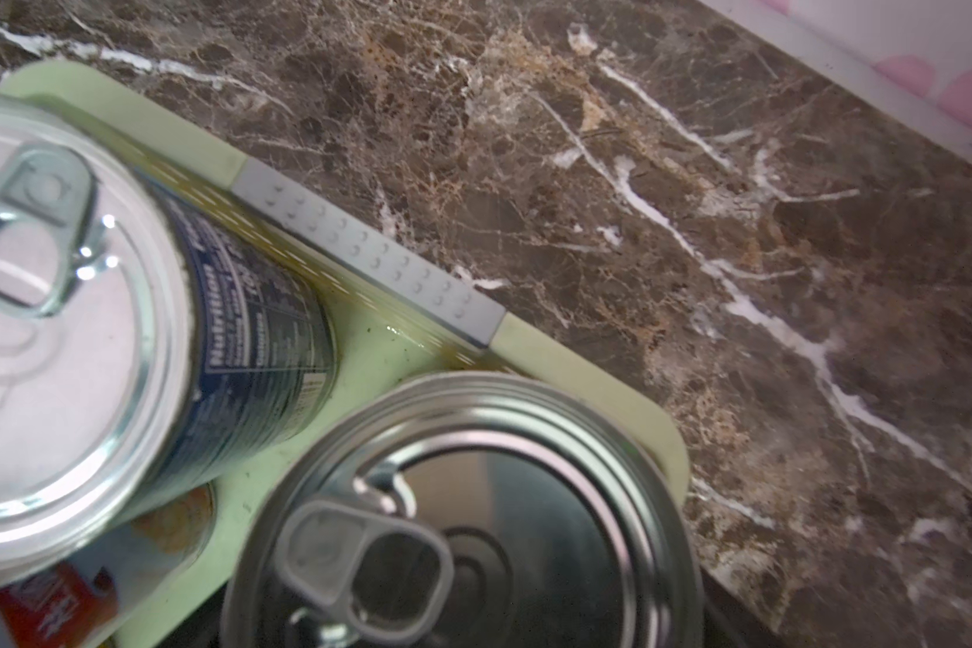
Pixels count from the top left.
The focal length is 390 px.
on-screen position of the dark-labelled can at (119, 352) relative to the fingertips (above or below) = above
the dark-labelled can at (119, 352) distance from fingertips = 8.4 cm
